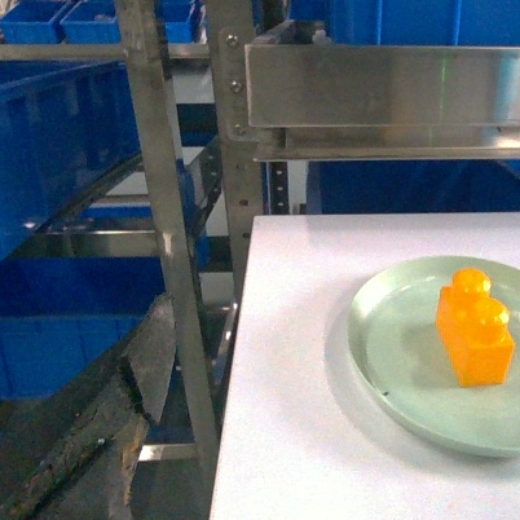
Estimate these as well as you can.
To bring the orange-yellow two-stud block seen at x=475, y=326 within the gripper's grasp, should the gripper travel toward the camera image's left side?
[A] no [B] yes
[A] no

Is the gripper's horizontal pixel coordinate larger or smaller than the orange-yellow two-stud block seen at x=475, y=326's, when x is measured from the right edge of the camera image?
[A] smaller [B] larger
[B] larger

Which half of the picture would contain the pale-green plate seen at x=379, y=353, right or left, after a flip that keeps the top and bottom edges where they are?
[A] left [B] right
[A] left

